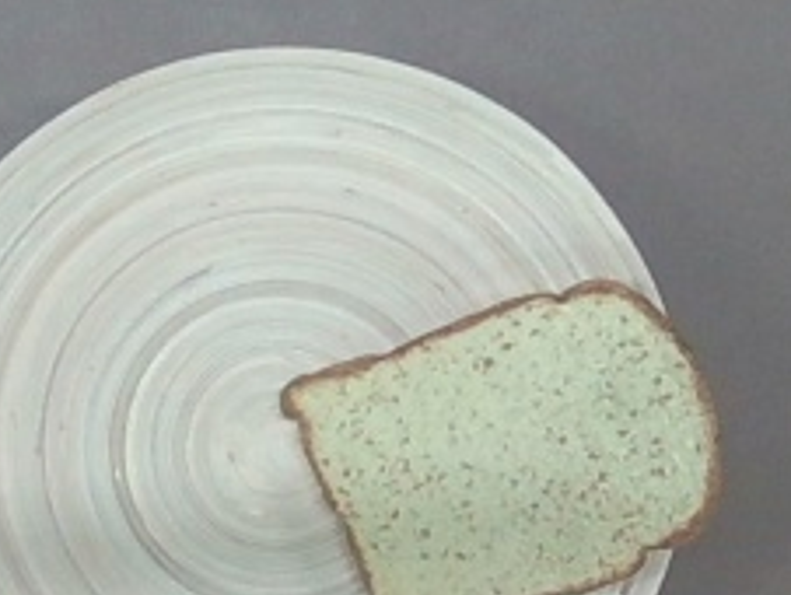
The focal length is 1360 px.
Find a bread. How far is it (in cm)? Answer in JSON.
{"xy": [509, 467], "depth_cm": 49.8}
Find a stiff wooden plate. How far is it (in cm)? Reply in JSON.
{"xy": [124, 467], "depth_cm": 53.3}
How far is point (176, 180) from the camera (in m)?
0.502
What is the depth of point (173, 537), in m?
0.538
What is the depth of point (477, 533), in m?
0.506
